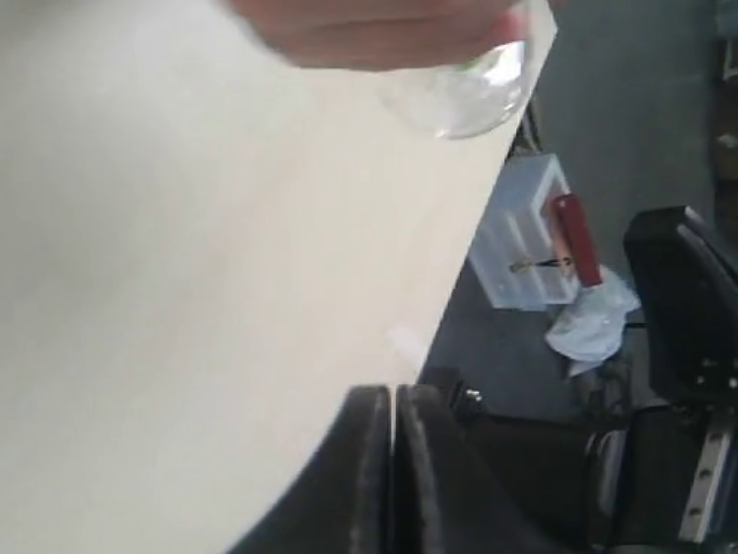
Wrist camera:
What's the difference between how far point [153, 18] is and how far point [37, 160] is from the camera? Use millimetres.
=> 42 millimetres.
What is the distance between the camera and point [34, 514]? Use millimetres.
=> 267 millimetres.
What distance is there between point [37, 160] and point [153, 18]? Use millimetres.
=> 85 millimetres.
